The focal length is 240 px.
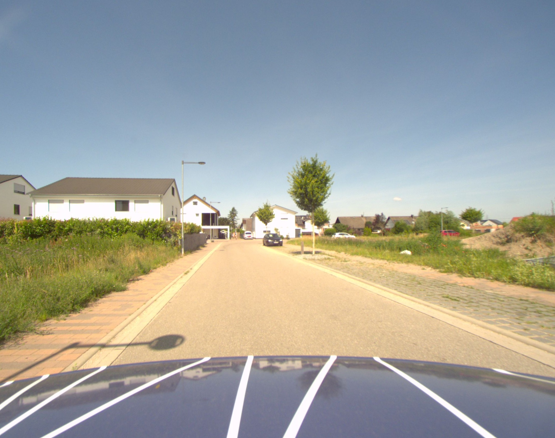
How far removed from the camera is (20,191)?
29.2 m

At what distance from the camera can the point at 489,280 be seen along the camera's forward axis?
24.5 ft

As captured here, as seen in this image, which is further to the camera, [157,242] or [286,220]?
[286,220]

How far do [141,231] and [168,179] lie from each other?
20574 mm

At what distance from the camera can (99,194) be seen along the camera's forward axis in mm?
25282

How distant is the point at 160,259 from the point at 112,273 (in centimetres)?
440

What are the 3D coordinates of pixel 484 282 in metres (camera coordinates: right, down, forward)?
(5.56, 1.76, 7.26)

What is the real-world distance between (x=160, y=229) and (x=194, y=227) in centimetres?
446

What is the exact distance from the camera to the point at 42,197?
80.2ft

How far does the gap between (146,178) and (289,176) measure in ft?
86.2

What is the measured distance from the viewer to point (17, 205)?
94.2 feet

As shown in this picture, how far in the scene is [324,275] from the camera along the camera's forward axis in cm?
907

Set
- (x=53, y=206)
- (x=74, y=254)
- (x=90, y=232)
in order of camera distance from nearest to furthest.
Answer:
(x=74, y=254) → (x=90, y=232) → (x=53, y=206)

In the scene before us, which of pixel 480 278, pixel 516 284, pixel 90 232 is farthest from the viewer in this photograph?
pixel 90 232

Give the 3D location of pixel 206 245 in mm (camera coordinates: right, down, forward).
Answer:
(-8514, 3166, 28190)

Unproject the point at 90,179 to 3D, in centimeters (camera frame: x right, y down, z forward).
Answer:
(-2535, -540, 3084)

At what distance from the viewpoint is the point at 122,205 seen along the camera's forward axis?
26.4 m

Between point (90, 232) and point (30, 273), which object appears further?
point (90, 232)

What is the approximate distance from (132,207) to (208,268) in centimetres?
2082

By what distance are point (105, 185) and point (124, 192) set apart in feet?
14.4

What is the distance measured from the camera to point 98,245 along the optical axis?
11.1 m

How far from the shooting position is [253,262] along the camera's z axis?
13.5 metres

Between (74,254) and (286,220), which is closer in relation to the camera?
(74,254)
